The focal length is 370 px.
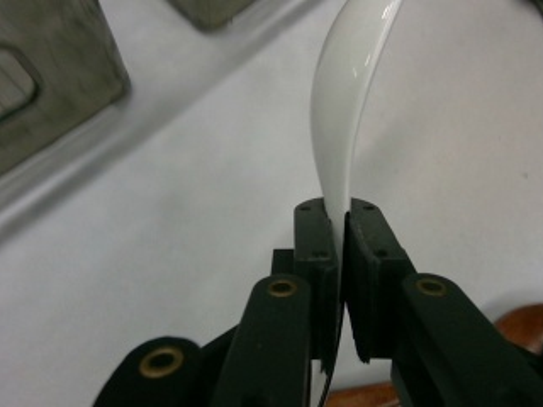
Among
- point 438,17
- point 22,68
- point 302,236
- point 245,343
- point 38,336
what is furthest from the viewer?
point 438,17

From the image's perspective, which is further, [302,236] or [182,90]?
[182,90]

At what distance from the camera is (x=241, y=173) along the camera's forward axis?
177 millimetres

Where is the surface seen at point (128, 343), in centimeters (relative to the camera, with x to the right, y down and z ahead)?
(-5.7, 5.6, 15.2)

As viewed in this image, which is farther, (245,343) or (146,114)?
(146,114)

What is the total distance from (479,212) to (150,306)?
0.546 feet

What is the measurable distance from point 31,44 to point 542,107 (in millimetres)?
255

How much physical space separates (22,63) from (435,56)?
201 mm

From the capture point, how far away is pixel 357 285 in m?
0.081

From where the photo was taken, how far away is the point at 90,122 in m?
0.176

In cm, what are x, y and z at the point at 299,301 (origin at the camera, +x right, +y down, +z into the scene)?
(0.5, 1.8, 6.7)

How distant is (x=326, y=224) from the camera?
0.090 metres

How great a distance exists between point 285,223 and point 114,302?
7.9cm

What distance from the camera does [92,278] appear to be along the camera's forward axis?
0.517ft

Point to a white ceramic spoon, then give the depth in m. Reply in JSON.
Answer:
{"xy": [343, 109], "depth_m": 0.090}

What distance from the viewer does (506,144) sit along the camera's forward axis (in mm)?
198

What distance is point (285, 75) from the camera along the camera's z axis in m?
0.195

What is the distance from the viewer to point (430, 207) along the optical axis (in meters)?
0.183
